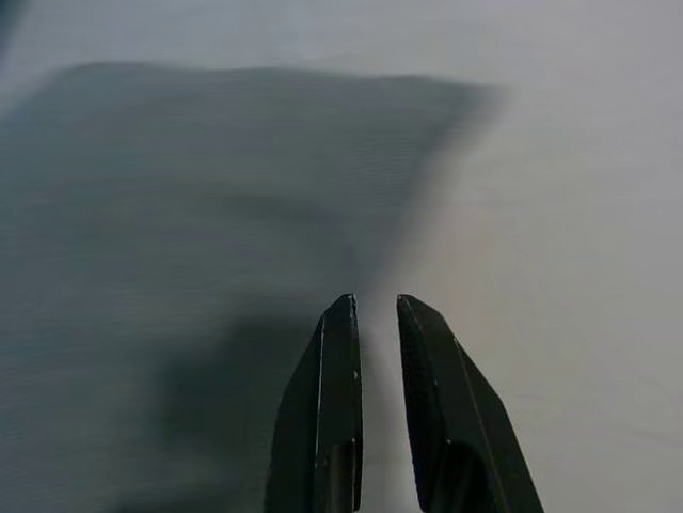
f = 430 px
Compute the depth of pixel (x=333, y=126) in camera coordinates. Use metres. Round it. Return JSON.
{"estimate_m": 0.18}
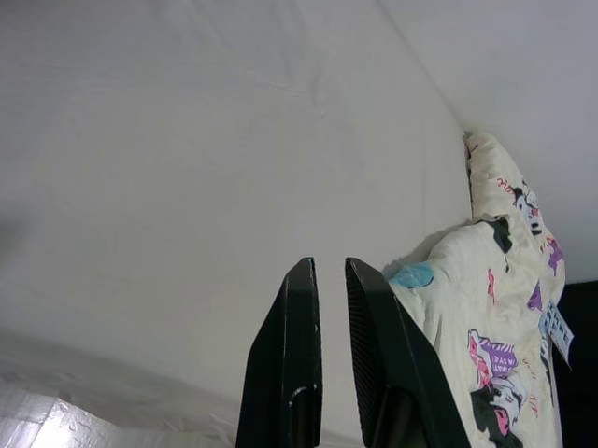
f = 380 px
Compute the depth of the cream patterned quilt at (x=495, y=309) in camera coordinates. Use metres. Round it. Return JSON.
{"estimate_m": 0.70}
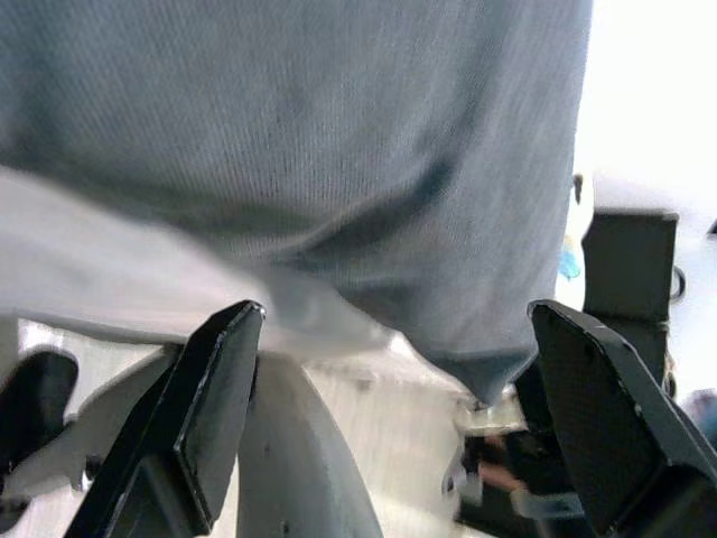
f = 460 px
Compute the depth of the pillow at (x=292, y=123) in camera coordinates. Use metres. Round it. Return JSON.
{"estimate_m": 0.09}
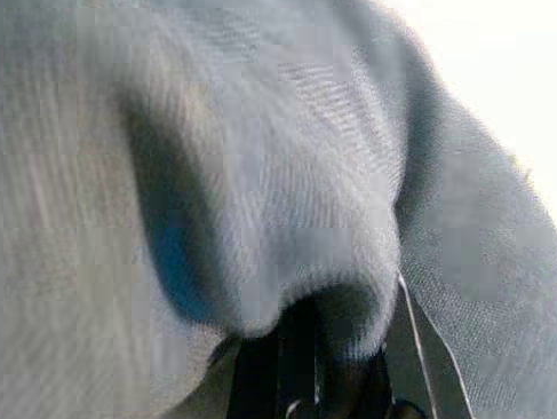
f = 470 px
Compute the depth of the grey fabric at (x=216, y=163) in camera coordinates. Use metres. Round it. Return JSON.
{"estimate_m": 0.06}
